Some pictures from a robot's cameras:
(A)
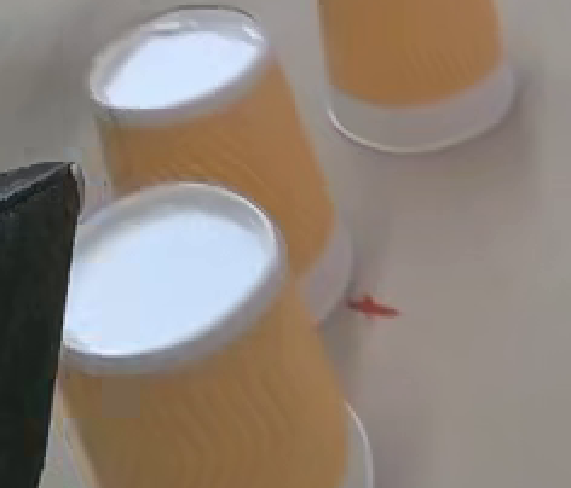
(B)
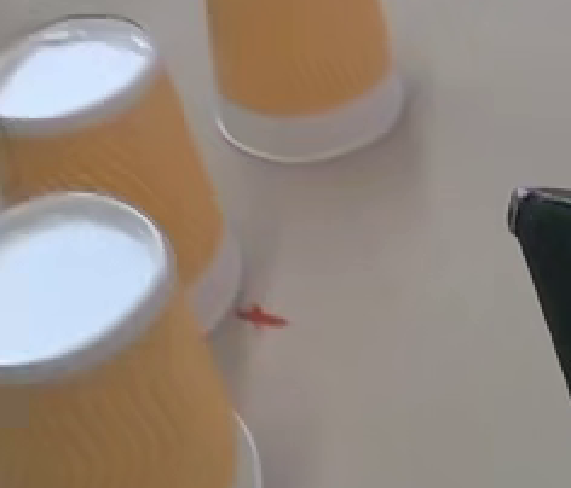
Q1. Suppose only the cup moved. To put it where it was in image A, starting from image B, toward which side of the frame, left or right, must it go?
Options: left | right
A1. right

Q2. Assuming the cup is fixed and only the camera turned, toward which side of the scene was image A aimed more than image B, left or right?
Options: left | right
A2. left

